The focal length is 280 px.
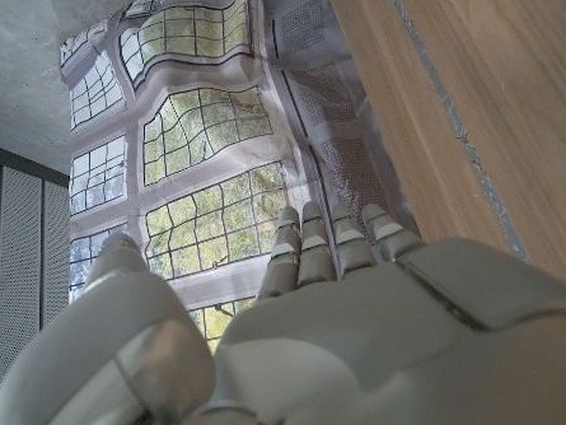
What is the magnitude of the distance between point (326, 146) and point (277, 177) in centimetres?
11.2

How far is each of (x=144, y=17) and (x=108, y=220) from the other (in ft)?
1.736

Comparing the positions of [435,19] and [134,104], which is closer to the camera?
[435,19]

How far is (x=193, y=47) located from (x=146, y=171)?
0.310 metres

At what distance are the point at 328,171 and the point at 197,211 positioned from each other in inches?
11.19

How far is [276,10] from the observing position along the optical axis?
755 mm

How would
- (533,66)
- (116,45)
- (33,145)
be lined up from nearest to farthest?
1. (533,66)
2. (116,45)
3. (33,145)

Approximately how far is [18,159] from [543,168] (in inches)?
76.06

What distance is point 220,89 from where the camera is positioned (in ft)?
2.184

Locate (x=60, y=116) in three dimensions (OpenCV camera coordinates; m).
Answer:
(-1.012, -0.400, 1.231)

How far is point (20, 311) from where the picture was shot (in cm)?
121.7

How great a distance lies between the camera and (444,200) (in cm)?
38.9

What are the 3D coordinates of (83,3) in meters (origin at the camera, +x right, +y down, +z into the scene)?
(-0.643, -0.617, 0.881)

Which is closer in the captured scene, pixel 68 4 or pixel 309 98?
pixel 309 98

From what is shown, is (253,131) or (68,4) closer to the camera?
(253,131)

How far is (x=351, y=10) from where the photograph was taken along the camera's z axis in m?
0.554

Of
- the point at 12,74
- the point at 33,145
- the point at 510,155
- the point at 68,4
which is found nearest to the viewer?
the point at 510,155

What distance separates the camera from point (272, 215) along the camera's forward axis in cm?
53.6

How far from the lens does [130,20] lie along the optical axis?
2.584 ft

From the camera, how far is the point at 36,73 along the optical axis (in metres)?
1.025

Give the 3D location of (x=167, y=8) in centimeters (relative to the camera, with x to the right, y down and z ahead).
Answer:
(-30.7, -49.5, 73.9)

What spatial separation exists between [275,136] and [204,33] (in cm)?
36.7

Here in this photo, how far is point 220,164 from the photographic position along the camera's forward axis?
1.954 feet
